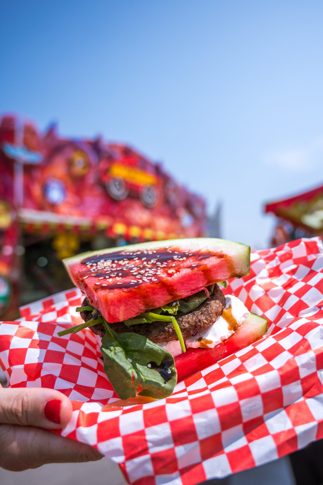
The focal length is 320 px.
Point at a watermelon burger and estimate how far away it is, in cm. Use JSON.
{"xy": [163, 310], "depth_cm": 22.2}
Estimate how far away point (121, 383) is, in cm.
19.6
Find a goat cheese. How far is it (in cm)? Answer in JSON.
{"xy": [221, 325], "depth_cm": 24.7}
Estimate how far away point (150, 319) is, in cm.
21.8
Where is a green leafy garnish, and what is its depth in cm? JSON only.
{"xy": [134, 365], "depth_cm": 20.3}
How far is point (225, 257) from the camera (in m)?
0.24
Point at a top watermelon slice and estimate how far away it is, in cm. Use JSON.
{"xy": [154, 272], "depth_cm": 22.7}
